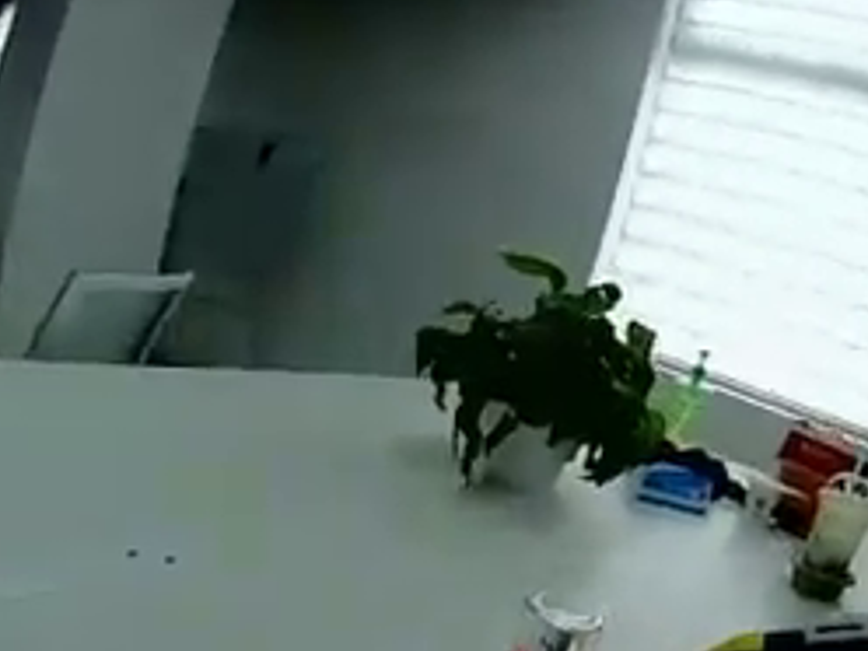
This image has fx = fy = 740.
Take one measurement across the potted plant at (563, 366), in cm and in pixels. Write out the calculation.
Physical span ≈ 36.1 cm
Edge pixels: (421, 374), (652, 362)
Span in the image = √((652 − 421)² + (374 − 362)²) = 231 px
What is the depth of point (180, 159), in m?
2.912
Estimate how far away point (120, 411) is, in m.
0.942
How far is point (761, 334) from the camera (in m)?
2.380
